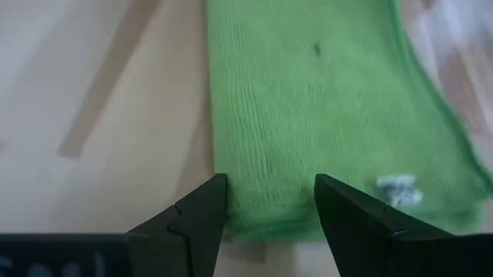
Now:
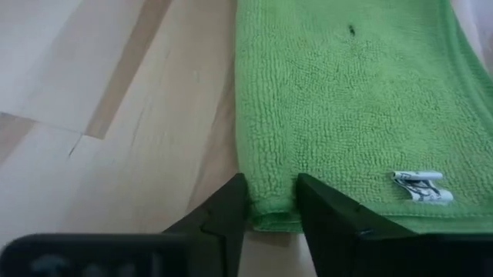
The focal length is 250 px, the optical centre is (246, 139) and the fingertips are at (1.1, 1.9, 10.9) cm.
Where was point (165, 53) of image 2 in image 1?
[142, 70]
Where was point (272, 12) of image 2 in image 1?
[244, 31]
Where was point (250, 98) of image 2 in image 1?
[231, 114]
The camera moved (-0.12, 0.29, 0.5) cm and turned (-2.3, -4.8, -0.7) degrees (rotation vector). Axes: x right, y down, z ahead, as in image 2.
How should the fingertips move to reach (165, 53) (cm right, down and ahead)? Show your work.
In image 1: (142, 70)
Lens distortion: small
Corrected for the turn = (142, 70) rotated by (2.3, 4.8, 0.7) degrees = (166, 60)
Parallax in y = 60 - 53 = 7 px, too small to triangulate
Estimated depth ~ 14.1 cm
Right of the camera = (x - centre x) * depth / focal length = (165 - 246) * 14.1 / 250 = -4.6 cm
Down from the camera = (y - centre y) * depth / focal length = (53 - 139) * 14.1 / 250 = -4.9 cm
Offset = (right, down, depth) - fingertips = (-4.6, -4.9, 14.1) - (1.1, 1.9, 10.9) = (-5.7, -6.8, 3.2) cm
Between the fingers? no
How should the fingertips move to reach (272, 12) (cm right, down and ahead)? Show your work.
In image 1: (244, 31)
Lens distortion: small
Corrected for the turn = (244, 31) rotated by (2.3, 4.8, 0.7) degrees = (267, 19)
Parallax in y = 19 - 12 = 7 px, too small to triangulate
Estimated depth ~ 14.5 cm
Right of the camera = (x - centre x) * depth / focal length = (272 - 246) * 14.5 / 250 = 1.5 cm
Down from the camera = (y - centre y) * depth / focal length = (12 - 139) * 14.5 / 250 = -7.4 cm
Offset = (right, down, depth) - fingertips = (1.5, -7.4, 14.5) - (1.1, 1.9, 10.9) = (0.4, -9.3, 3.6) cm
Between the fingers? no
